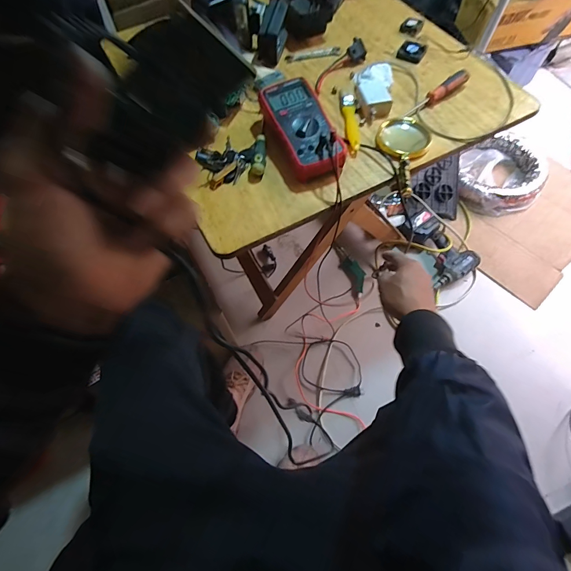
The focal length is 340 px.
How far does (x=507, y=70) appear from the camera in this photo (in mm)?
1285

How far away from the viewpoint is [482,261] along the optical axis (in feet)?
3.556

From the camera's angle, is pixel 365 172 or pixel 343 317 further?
pixel 343 317

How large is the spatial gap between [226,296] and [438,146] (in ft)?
2.294

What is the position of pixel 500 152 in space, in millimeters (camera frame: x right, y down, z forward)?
(783, -485, 1240)

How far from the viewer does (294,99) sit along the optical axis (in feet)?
1.868

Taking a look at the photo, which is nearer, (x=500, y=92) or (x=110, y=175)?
(x=110, y=175)

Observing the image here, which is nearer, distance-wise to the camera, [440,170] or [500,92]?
[500,92]

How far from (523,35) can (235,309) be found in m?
1.438

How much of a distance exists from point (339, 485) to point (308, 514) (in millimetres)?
51

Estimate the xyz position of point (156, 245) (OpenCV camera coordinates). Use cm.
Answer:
(-8.1, -2.5, 21.5)

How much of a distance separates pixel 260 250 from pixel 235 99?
56.1 cm

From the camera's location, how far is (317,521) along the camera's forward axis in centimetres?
41.8

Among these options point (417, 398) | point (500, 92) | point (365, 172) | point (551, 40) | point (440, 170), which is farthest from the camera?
point (551, 40)

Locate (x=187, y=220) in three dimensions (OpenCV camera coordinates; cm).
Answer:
(-6.3, -4.2, 22.0)

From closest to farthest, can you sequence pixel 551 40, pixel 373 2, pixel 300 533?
pixel 300 533 → pixel 373 2 → pixel 551 40

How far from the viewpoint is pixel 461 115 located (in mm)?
615

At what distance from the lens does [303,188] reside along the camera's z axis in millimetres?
549

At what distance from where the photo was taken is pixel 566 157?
1257 millimetres

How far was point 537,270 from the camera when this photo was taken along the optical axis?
1.063m

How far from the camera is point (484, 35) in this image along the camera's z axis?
1186 mm

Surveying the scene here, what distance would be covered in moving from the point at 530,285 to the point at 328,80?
0.868 metres

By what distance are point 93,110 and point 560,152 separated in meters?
1.612
